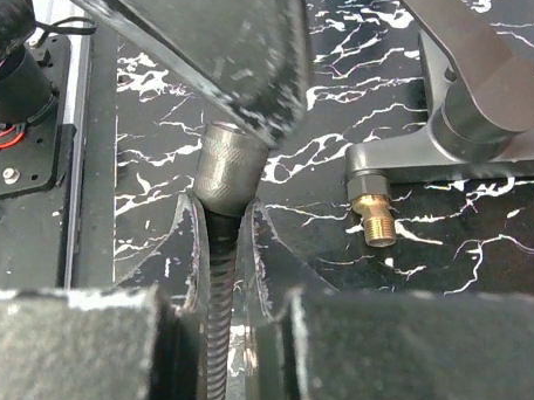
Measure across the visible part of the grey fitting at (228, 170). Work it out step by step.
Real size ≈ 1.9 cm
Edges: (199, 161), (259, 181)
Size in pixels = sqrt((259 - 199)^2 + (181 - 161)^2) = 63 px
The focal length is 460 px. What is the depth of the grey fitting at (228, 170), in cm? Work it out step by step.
Distance = focal length * real size / size in pixels = 460 * 1.9 / 63 = 13.9 cm
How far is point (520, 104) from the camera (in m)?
0.27
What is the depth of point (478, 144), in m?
0.29
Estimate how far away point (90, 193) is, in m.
0.39
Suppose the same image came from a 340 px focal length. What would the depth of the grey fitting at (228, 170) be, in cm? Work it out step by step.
Distance = focal length * real size / size in pixels = 340 * 1.9 / 63 = 10.3 cm
